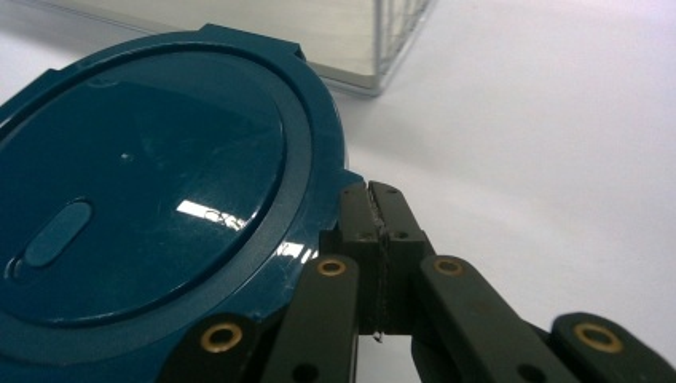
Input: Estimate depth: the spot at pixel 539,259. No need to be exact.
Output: ~15 centimetres
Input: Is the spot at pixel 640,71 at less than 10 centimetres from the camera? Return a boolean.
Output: false
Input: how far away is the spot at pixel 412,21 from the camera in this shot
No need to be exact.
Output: ~23 centimetres
